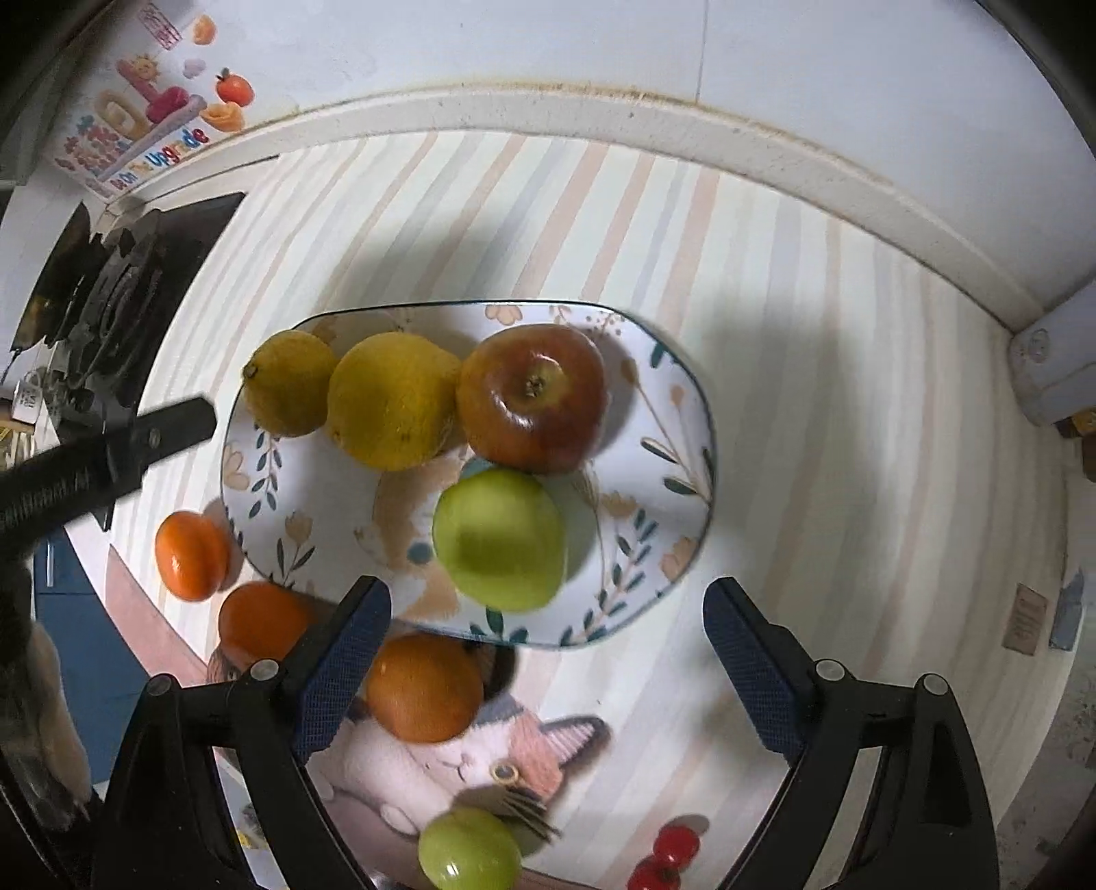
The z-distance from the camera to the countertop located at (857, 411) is 19.2 centimetres.
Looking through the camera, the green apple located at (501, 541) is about 15.2 centimetres away.
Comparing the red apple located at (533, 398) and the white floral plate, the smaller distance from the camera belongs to the red apple.
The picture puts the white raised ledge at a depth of 22.0 centimetres.
